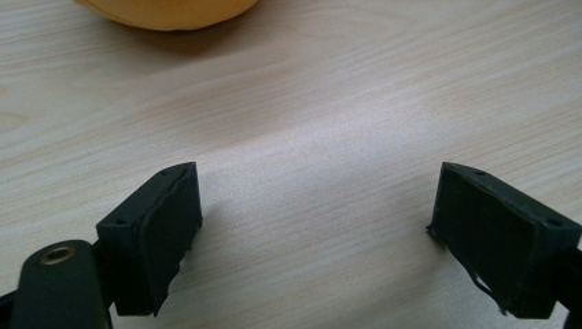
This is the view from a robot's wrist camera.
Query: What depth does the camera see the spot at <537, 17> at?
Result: 0.154 m
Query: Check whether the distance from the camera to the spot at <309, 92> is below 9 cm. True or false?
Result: false
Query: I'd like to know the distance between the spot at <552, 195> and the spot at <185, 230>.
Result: 0.128 m
